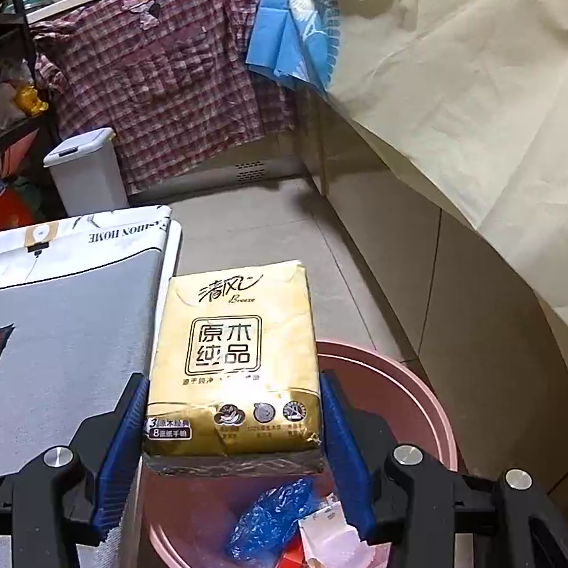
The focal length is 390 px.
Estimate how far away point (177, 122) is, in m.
1.220
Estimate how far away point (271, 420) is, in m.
0.100
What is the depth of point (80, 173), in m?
1.085
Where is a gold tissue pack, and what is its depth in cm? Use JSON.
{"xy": [233, 405], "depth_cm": 10.5}
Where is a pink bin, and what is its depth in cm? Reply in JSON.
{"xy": [191, 517], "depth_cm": 33.7}
